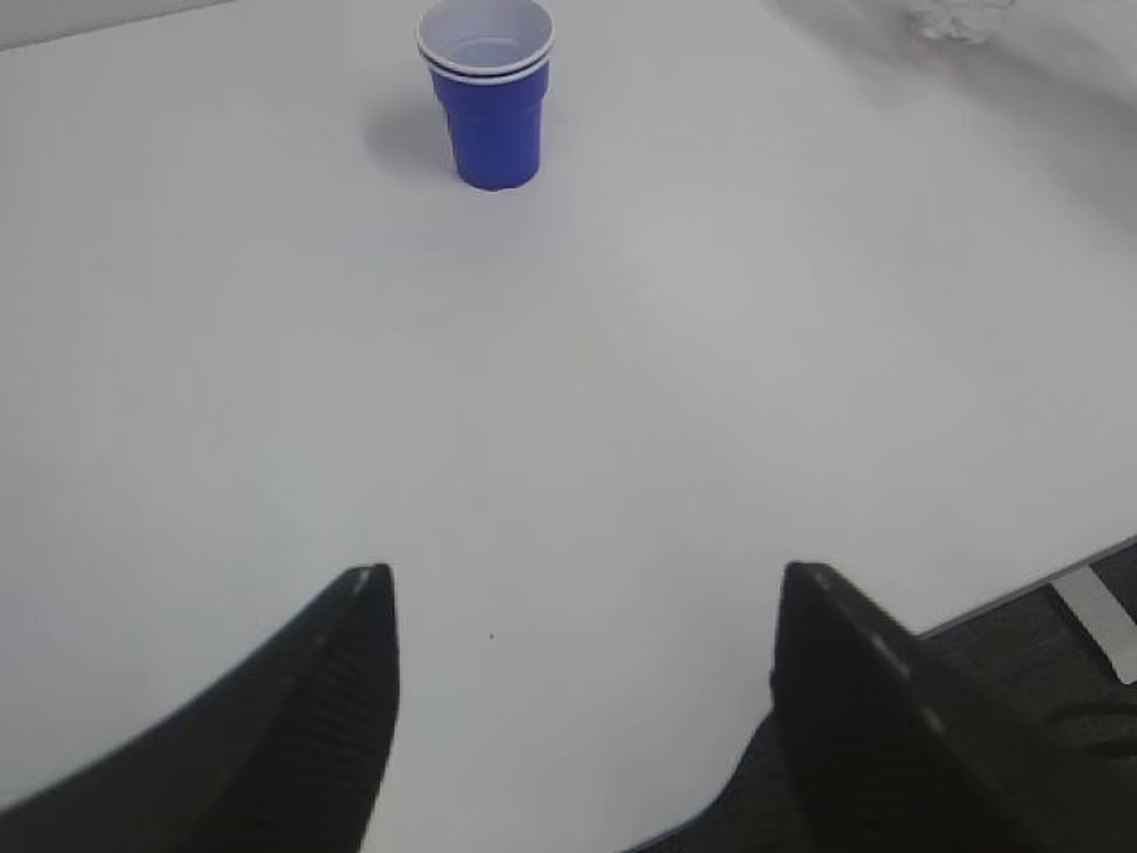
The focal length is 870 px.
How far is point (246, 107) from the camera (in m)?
0.55
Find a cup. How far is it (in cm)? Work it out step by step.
Pixel: (484, 48)
Opposite edges: (437, 95), (544, 95)
Apparent span = 544 - 437 = 107 px
Actual span ≈ 5.6 cm
Depth = focal length * actual span / apparent span = 870 * 5.6 / 107 = 45.5 cm
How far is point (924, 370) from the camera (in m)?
0.44
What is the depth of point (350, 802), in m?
0.10
